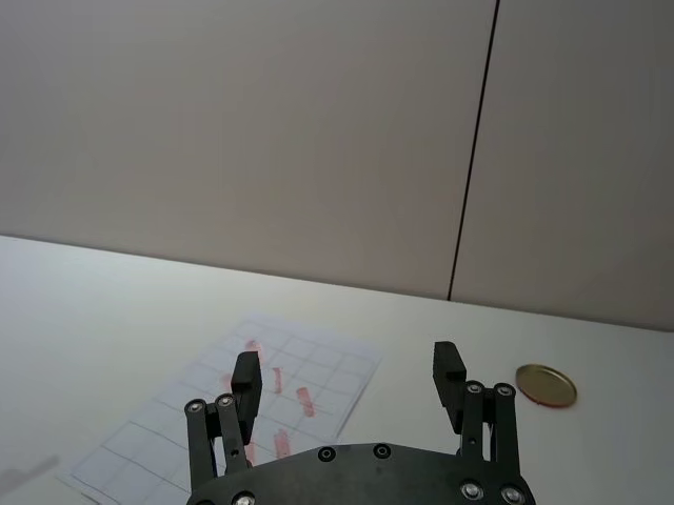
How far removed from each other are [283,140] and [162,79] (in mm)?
209

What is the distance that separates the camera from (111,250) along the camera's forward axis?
76.0cm

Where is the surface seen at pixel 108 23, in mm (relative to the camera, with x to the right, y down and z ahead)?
(-344, -343, 612)

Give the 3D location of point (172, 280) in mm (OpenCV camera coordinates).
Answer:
(-274, 45, 676)

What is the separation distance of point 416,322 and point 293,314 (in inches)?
7.07

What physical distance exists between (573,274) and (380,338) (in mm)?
302

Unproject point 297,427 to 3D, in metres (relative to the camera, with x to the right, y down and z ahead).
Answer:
(-0.044, 0.183, 0.431)

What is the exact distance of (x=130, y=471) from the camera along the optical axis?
1.252 ft

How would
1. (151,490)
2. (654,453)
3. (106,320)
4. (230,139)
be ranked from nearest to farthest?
(151,490), (654,453), (106,320), (230,139)

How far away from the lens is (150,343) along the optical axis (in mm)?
538

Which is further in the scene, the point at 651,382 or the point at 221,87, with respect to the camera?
the point at 221,87

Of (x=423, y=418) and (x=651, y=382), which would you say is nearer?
(x=423, y=418)

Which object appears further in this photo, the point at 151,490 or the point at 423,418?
the point at 423,418

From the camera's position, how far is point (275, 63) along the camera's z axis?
58.6 cm

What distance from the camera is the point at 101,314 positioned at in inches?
23.16

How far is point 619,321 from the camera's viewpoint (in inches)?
24.15

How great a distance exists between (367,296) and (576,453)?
338 millimetres

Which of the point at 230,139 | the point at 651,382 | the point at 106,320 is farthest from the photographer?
the point at 230,139

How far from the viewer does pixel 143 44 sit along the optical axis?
61.3 cm

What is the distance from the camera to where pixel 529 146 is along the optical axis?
0.56 metres

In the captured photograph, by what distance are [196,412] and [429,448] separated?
0.34 m

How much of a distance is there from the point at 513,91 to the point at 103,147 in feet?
2.10

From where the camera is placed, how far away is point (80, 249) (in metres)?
0.76
